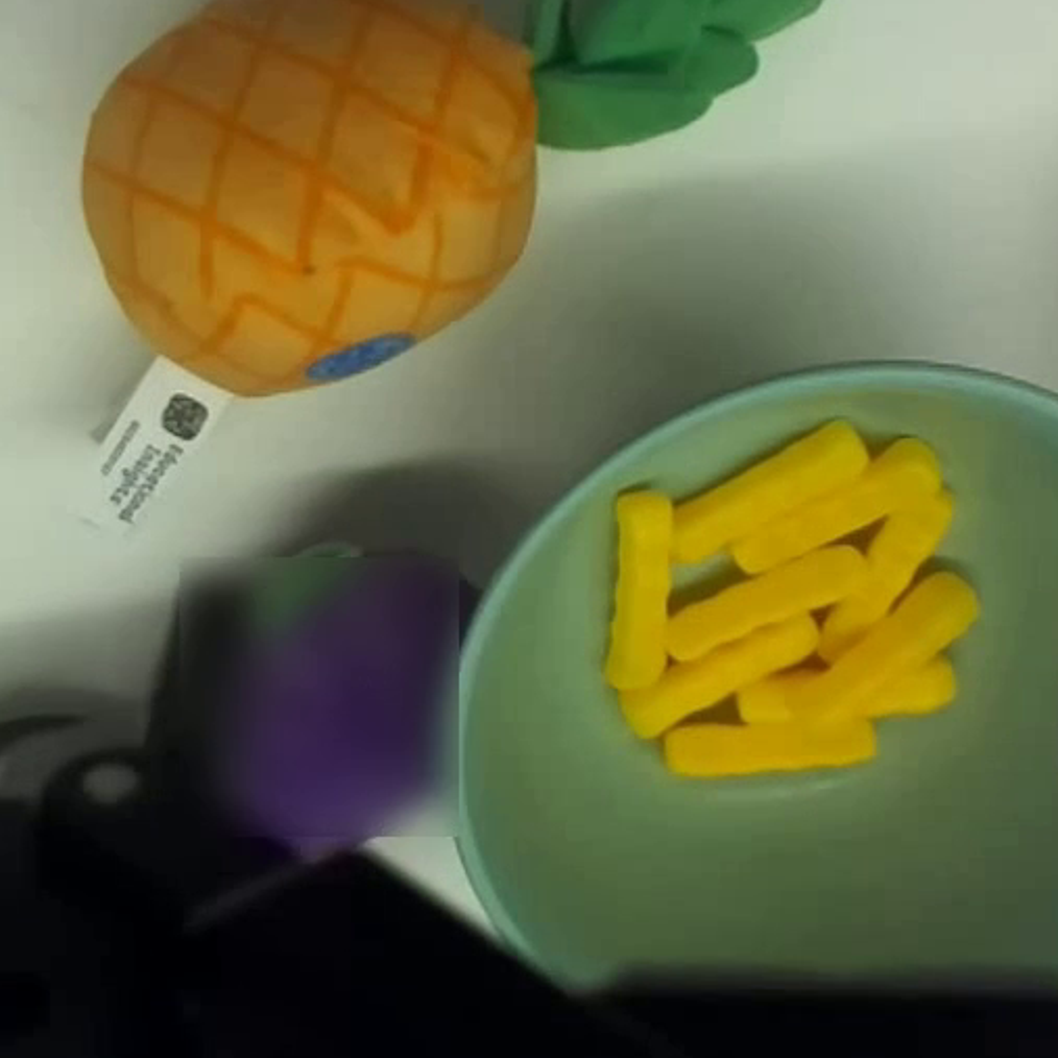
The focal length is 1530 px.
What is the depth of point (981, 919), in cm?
37.8
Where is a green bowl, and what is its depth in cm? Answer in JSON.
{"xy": [940, 858], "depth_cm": 38.7}
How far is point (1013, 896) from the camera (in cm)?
37.5
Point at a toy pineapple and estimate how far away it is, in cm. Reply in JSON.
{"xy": [309, 163], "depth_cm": 29.2}
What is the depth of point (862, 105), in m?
0.364
